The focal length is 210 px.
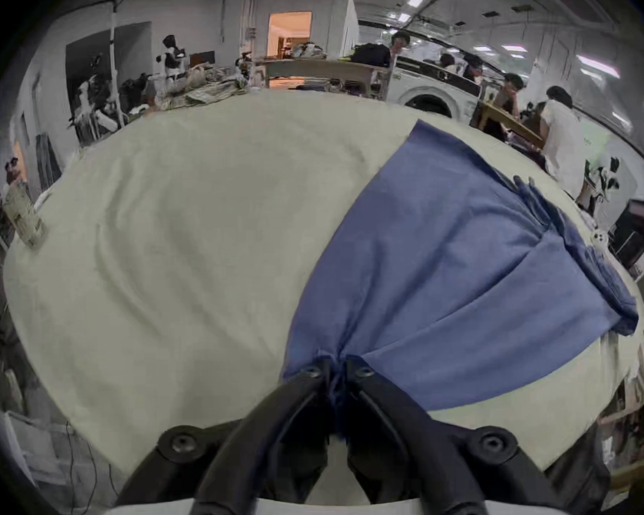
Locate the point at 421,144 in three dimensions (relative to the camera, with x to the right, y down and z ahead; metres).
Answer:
(0.155, -0.182, 0.281)

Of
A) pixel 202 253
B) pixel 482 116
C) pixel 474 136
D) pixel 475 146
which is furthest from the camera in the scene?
pixel 482 116

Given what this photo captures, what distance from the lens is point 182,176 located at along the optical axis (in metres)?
0.199

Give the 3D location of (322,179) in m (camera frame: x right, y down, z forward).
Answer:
(0.000, -0.077, 0.200)

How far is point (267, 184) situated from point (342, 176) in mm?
74

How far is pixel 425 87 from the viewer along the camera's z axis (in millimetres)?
905

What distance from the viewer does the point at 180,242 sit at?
0.484 feet

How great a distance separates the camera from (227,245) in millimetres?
149

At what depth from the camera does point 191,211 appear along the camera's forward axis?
0.167 metres

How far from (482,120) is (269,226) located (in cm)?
165.0

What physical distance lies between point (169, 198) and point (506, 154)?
93.7cm

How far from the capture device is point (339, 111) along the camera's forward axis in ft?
1.351

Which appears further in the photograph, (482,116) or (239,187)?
(482,116)

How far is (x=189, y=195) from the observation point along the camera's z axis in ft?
0.587

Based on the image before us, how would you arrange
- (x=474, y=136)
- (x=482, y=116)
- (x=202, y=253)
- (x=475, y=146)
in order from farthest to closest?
(x=482, y=116), (x=474, y=136), (x=475, y=146), (x=202, y=253)

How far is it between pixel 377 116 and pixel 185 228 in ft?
1.581

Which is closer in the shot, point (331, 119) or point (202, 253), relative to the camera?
point (202, 253)

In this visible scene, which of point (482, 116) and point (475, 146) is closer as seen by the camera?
point (475, 146)

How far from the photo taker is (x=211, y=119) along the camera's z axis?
1.118ft

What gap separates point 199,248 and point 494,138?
1.280 meters

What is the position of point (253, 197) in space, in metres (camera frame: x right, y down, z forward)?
(-0.061, -0.054, 0.179)

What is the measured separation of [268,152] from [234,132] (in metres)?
0.112

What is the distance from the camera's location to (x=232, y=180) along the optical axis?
19.3 centimetres
